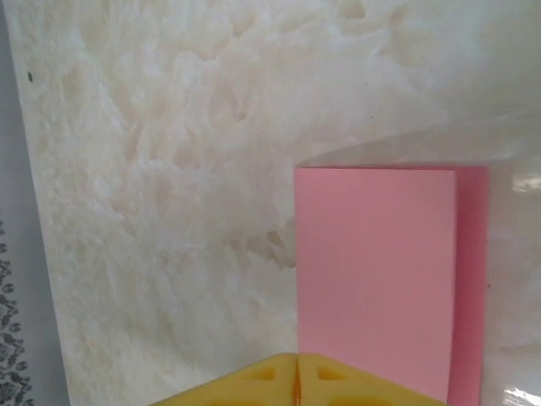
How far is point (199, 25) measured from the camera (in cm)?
25.4

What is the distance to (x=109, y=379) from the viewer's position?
45.6cm

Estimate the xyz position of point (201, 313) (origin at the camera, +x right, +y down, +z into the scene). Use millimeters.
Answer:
(-48, 77, 290)

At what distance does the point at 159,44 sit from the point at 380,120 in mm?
188

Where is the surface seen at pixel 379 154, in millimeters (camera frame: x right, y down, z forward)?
(45, -20, 170)

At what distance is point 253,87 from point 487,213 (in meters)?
0.136

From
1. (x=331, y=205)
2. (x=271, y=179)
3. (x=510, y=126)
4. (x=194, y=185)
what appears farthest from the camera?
(x=194, y=185)

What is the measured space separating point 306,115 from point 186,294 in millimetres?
170

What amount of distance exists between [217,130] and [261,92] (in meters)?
0.044

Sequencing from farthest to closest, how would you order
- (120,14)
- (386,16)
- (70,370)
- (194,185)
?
(70,370)
(120,14)
(194,185)
(386,16)

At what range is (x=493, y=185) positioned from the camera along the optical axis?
5.40 inches

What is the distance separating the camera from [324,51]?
186 mm

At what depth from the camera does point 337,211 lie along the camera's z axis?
7.44 inches

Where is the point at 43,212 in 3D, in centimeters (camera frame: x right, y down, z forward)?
(-30.3, 1.3, 56.7)

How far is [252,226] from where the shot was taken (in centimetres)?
23.7

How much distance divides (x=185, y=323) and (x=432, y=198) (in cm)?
22.1

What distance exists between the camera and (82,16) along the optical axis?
387 millimetres

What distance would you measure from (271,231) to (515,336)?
0.127 meters

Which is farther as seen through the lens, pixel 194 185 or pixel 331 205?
pixel 194 185

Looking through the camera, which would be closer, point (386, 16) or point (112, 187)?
point (386, 16)

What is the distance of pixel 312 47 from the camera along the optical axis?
191 millimetres

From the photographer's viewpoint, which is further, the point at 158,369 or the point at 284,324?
the point at 158,369

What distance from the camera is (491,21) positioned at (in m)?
0.133
